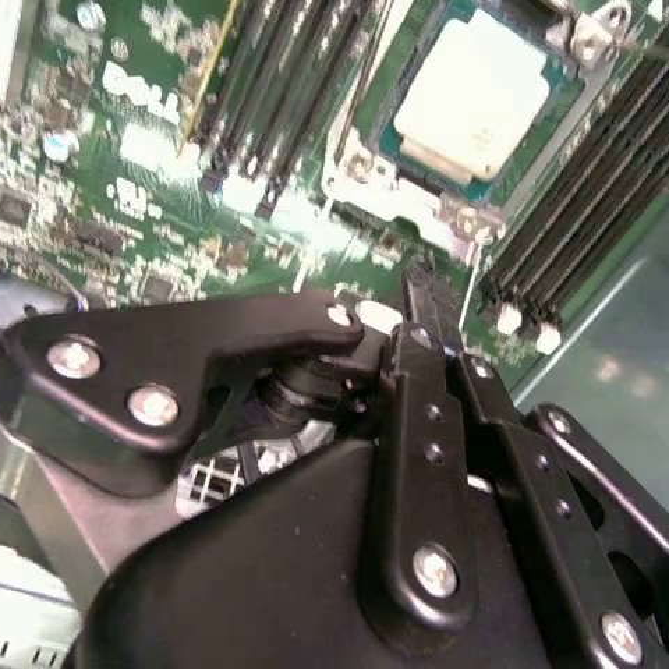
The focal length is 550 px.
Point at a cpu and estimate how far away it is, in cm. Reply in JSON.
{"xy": [480, 95], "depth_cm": 18.3}
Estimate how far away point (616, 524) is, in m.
0.103
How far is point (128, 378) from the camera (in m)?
0.071
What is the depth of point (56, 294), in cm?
24.0
